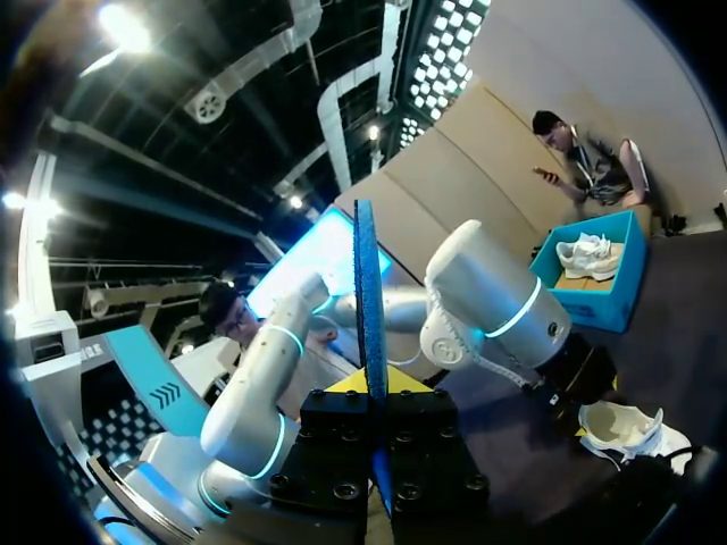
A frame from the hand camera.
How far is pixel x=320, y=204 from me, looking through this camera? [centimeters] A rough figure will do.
The distance from the camera to pixel x=320, y=204 is 651 cm.

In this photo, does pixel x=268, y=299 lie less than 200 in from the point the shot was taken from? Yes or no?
yes

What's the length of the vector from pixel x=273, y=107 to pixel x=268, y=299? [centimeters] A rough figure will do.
Measured in 3D, the distance from pixel x=273, y=107 to pixel x=268, y=299 is 385 cm.

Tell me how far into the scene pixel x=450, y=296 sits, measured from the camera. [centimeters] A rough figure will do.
Pixel x=450, y=296 lies at roughly 26 cm from the camera.

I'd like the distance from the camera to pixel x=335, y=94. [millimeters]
Pixel x=335, y=94 lies at roughly 3625 mm from the camera.

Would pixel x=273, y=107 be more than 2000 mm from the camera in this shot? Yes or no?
yes

